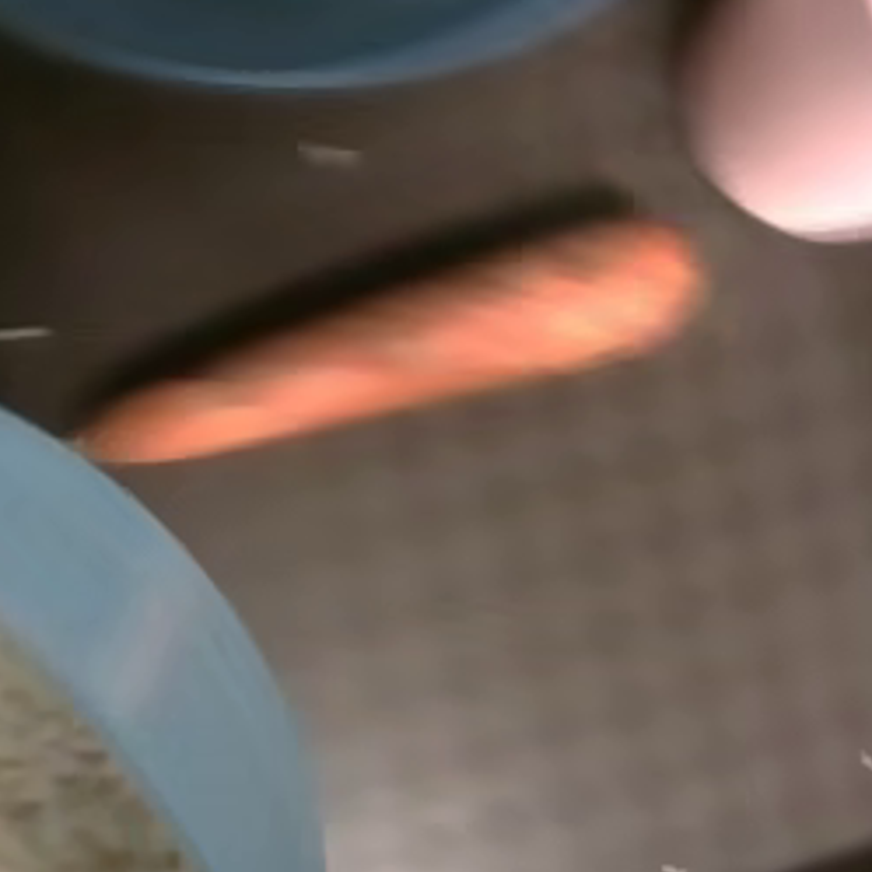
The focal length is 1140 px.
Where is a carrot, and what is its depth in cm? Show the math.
Pixel: (572, 299)
Opposite edges: (372, 299), (403, 407)
Size in pixels = √((403 − 372)² + (407 − 299)²) = 112 px
Actual size ≈ 2.2 cm
Distance from the camera = focal length × actual size ÷ size in pixels = 1140 × 2.2 ÷ 112 = 22.4 cm
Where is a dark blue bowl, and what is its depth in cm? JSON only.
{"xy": [239, 8], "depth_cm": 23.1}
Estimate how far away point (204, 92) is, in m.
0.23
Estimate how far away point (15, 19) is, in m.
0.18
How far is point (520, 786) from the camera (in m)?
0.25
